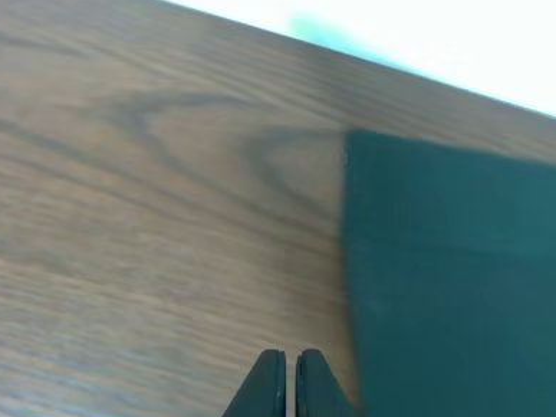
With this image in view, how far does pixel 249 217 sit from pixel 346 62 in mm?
151

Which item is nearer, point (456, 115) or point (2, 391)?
point (2, 391)

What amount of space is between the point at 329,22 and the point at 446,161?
138 mm

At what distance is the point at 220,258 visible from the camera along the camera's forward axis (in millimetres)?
295

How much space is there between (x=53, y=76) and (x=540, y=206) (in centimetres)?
36.2

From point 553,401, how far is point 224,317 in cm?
21.9

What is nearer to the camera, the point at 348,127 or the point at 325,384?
the point at 325,384

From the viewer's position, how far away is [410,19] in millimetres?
348

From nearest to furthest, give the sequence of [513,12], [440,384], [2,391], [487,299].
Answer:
[2,391] → [440,384] → [487,299] → [513,12]

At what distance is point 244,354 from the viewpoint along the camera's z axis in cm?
27.9

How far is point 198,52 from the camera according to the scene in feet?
1.126

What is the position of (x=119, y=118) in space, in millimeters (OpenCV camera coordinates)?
(-106, -60, 316)

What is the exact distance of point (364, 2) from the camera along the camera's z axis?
34.2cm

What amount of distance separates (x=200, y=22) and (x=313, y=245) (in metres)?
0.189

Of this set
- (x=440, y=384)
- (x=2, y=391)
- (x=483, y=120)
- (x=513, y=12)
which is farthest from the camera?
(x=483, y=120)

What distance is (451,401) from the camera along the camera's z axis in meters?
0.281

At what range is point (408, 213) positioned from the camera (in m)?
0.327

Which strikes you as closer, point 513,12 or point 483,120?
point 513,12

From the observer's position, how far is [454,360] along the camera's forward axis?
11.51 inches

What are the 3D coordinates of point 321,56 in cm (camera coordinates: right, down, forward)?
(3.3, -11.7, 36.0)

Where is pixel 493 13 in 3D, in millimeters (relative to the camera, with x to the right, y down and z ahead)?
(158, -142, 335)

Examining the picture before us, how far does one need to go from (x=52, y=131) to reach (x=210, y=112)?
0.339ft

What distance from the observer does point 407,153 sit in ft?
1.124
